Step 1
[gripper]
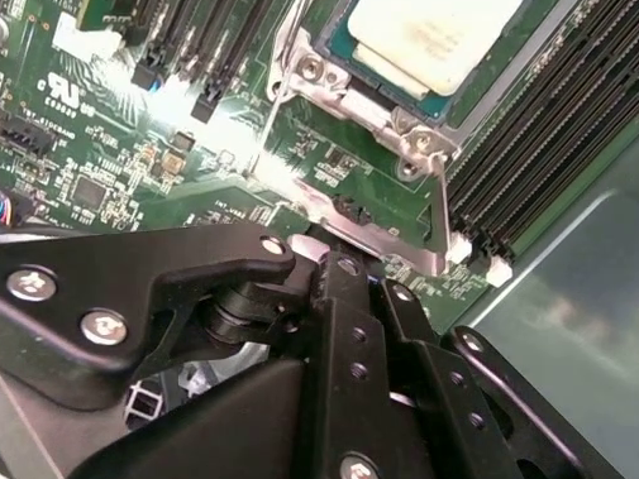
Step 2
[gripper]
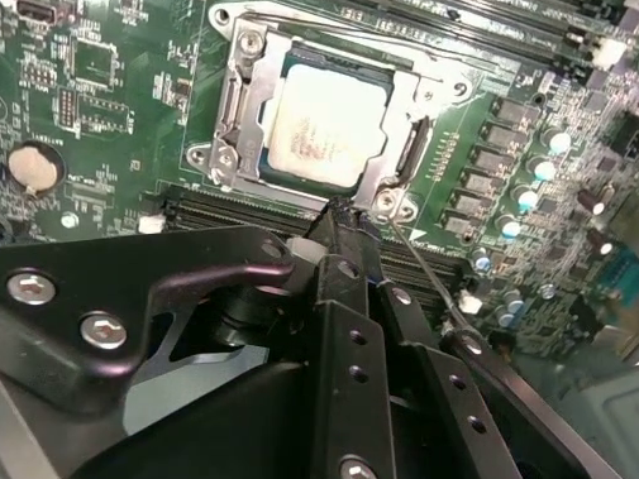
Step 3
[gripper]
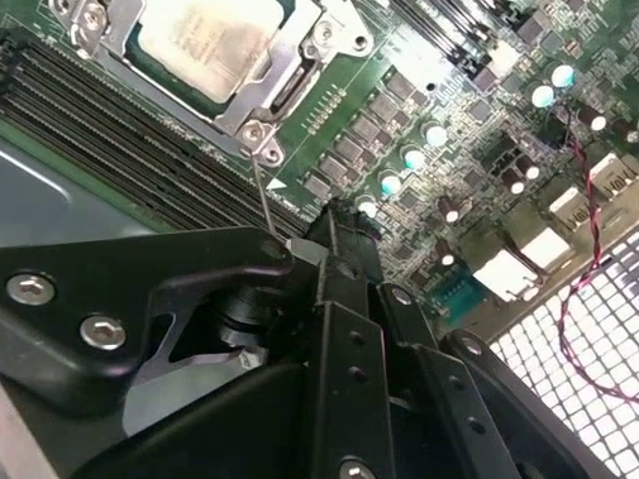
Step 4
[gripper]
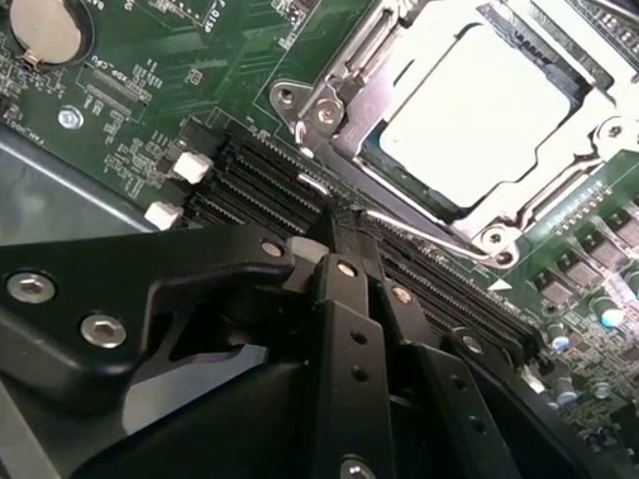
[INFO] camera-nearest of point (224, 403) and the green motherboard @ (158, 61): Point (224, 403)
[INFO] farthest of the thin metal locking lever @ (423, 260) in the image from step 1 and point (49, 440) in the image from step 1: The thin metal locking lever @ (423, 260) in the image from step 1
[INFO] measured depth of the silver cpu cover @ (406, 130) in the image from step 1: 178 mm
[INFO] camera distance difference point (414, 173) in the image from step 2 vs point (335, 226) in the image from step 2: 61 mm
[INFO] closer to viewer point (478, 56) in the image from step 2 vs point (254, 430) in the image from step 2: Point (254, 430) in the image from step 2
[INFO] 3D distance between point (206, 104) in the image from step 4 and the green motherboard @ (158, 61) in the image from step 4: 18 mm
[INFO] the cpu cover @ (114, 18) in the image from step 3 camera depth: 178 mm
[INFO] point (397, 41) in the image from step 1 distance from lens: 160 mm
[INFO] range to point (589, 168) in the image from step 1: 189 mm
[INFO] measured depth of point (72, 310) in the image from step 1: 68 mm
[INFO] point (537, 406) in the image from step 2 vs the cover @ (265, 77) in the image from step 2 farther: The cover @ (265, 77) in the image from step 2
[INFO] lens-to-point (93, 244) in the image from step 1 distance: 83 mm
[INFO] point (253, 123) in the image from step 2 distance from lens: 198 mm
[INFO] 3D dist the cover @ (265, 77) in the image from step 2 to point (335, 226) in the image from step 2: 75 mm
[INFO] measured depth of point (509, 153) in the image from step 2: 211 mm
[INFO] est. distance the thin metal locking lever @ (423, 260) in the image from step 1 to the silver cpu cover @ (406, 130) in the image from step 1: 52 mm
